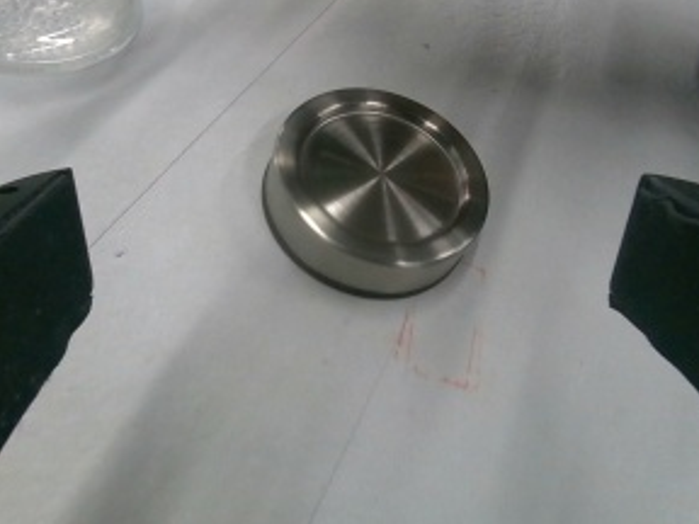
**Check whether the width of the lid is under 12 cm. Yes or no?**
yes

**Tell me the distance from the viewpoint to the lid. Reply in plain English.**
The camera is separated from the lid by 16.3 cm.

